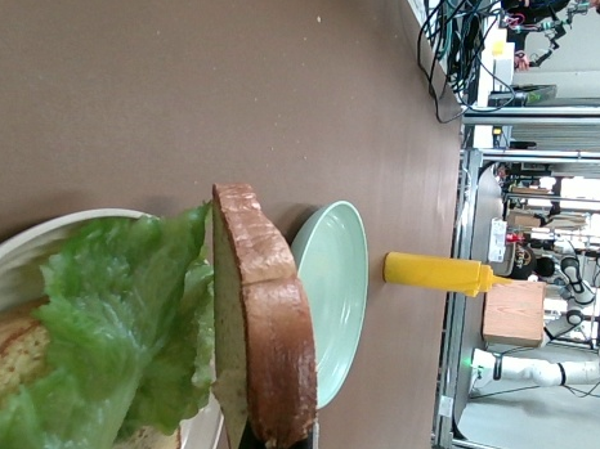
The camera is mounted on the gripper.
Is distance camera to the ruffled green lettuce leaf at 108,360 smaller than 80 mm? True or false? False.
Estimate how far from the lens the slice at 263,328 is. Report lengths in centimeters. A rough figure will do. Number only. 13
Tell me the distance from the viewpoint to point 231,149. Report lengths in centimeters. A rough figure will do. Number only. 35
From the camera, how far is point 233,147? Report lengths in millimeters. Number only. 350
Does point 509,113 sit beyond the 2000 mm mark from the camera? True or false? False.
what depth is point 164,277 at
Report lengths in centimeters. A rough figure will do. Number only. 24
